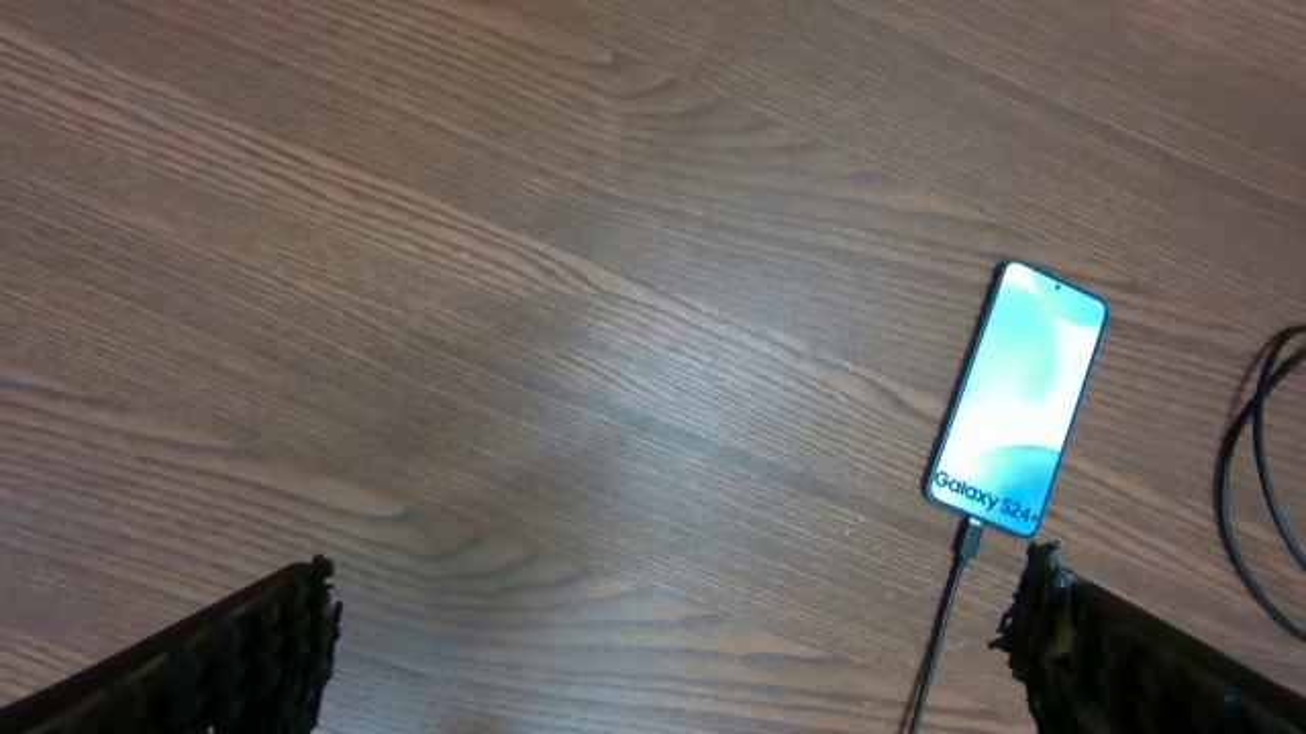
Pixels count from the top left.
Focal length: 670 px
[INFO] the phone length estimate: 16 cm
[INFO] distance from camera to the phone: 40 cm
